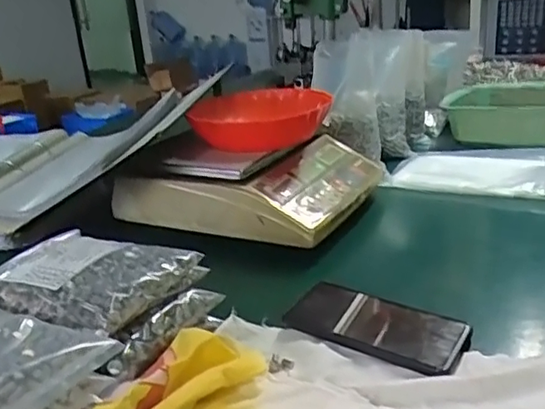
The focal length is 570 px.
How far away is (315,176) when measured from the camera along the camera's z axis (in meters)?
0.795

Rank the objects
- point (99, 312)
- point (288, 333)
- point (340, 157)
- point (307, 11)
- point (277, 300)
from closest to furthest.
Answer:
point (99, 312)
point (288, 333)
point (277, 300)
point (340, 157)
point (307, 11)

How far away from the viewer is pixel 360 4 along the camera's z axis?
1.796 meters

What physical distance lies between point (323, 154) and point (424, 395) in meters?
0.462

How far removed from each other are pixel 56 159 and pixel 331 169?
463mm

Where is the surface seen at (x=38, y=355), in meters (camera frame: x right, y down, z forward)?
(-0.158, 0.102, 0.386)

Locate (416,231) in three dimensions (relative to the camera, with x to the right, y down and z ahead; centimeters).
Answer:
(20.7, 3.9, 82.2)

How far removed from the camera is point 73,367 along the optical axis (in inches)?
15.18

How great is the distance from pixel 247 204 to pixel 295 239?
0.243 ft

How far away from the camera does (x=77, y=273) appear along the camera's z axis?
1.593ft

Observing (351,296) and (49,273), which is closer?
(49,273)

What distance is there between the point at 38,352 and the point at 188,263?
16.6 centimetres

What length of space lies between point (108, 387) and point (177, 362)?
0.055 m

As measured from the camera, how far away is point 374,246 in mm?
815

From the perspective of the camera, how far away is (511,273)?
2.126 ft

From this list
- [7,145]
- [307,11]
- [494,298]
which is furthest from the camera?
[307,11]

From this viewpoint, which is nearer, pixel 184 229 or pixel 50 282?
pixel 50 282

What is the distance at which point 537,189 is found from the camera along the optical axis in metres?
0.795

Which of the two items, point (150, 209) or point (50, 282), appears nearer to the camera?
point (50, 282)

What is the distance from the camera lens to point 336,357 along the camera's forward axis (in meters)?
0.503

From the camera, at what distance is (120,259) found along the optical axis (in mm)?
510

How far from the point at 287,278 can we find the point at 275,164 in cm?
15.8

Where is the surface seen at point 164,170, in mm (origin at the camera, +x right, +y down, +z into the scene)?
(-144, -46, 764)
